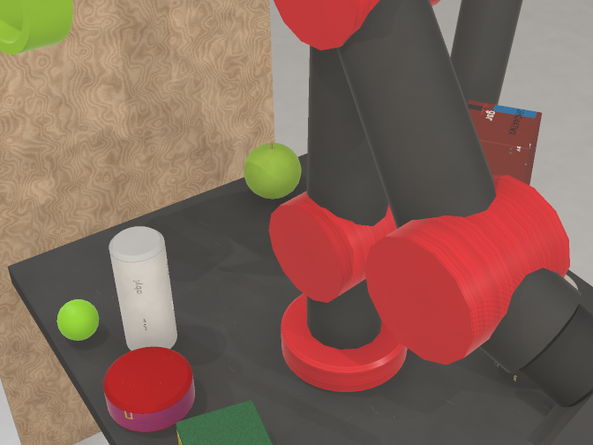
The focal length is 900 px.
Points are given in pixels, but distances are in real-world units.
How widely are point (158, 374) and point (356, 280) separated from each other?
0.21m

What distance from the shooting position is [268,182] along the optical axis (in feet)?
3.59

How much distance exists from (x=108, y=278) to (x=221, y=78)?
51.5cm

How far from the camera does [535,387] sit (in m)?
0.87

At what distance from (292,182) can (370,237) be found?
33.3 centimetres

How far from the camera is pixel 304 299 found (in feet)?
3.07

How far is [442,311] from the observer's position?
0.59 m

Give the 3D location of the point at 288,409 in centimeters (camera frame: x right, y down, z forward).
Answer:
(-0.7, 17.9, 86.4)

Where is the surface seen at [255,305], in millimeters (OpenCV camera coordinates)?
(-45, 90, 981)

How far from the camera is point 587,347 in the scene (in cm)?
60.1

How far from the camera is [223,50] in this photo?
140.7 cm

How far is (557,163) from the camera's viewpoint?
2381mm

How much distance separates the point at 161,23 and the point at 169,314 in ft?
1.88

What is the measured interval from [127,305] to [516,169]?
397mm

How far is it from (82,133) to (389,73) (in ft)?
2.67

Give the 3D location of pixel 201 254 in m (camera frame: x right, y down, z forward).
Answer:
(-0.111, 0.038, 1.051)

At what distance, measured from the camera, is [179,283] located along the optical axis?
3.315ft

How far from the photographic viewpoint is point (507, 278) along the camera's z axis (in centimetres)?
59.3
